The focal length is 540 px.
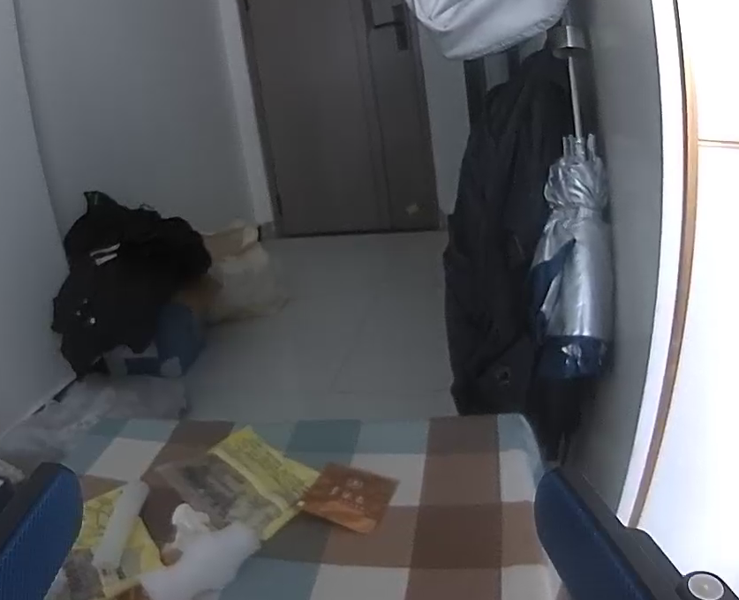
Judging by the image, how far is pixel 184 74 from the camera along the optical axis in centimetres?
205.5

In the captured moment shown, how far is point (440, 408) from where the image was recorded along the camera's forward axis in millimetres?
1254

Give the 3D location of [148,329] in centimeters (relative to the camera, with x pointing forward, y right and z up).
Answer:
(131.6, -56.4, -7.5)

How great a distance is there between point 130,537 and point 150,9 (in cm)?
204.9

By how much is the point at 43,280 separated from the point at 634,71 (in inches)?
56.83

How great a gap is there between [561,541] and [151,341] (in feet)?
5.03

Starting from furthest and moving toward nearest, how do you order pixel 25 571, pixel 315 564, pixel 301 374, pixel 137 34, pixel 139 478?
pixel 137 34, pixel 301 374, pixel 139 478, pixel 315 564, pixel 25 571

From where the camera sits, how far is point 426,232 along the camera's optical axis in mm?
2602

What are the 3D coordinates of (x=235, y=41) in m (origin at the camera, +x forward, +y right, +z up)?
(2.420, -0.635, 1.288)

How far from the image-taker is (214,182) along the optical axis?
2331 mm

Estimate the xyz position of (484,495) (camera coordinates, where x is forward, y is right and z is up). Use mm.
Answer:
(399, 92, -150)

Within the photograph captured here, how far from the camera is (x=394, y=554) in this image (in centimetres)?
35.6

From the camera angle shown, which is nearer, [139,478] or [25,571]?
[25,571]

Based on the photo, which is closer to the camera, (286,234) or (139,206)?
(139,206)

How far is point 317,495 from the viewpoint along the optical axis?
407 millimetres

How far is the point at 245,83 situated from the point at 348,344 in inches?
62.89

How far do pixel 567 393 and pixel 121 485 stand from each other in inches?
18.36

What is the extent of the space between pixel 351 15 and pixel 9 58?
5.384 ft

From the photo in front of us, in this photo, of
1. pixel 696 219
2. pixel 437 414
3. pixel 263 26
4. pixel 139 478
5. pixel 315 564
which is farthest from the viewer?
pixel 263 26

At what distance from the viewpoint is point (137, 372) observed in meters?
1.52

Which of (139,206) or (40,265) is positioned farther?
(139,206)

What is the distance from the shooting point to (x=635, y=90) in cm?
35.1

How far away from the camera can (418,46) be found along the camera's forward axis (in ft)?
7.60
